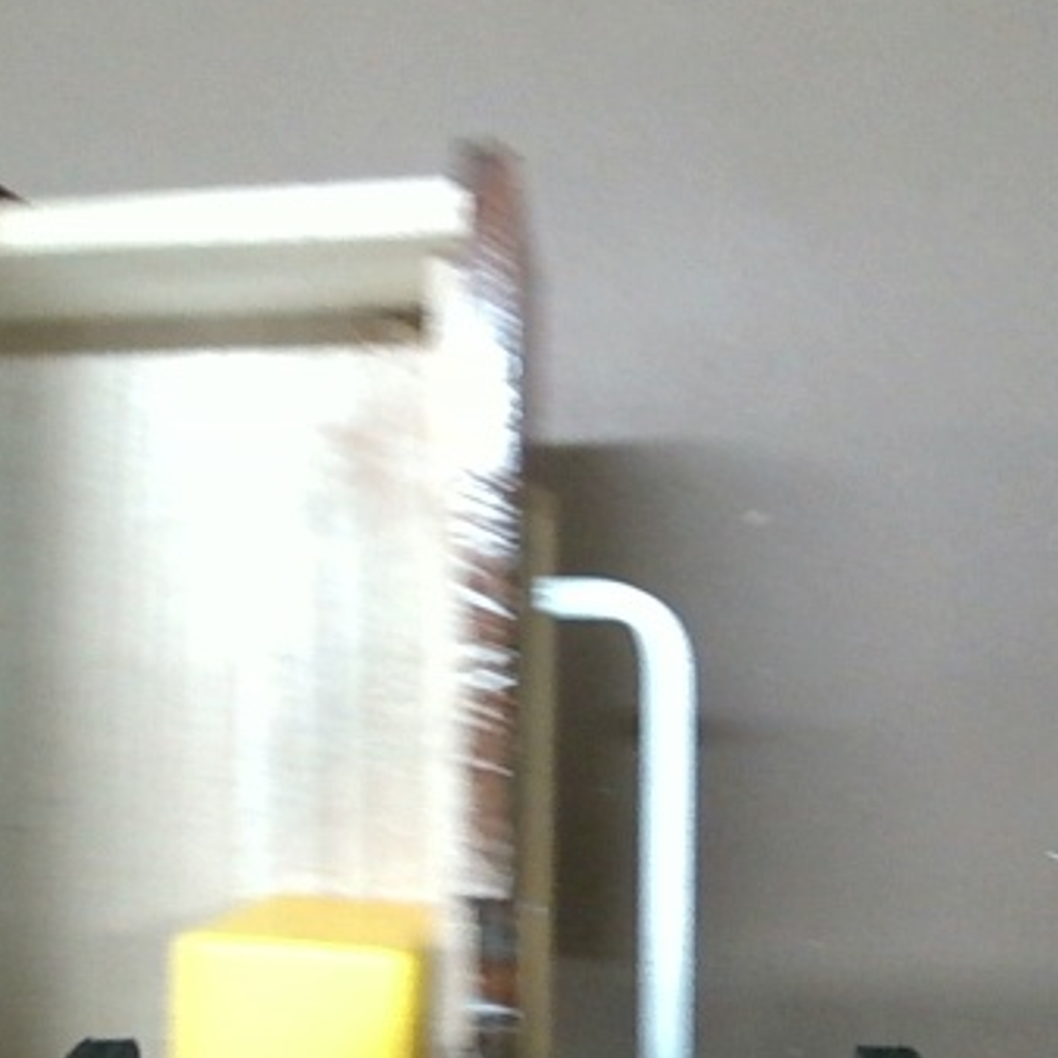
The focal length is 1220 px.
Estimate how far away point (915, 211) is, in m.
0.390
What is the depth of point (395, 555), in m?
0.291
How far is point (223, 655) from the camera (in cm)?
29.1
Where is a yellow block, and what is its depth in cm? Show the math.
Location: (298, 993)
Edges: (171, 1035), (424, 1043)
Apparent size = √((424 − 171)² + (1043 − 1035)²) = 253 px
True size ≈ 5.4 cm
Depth = focal length × true size / apparent size = 1220 × 5.4 / 253 = 26.0 cm
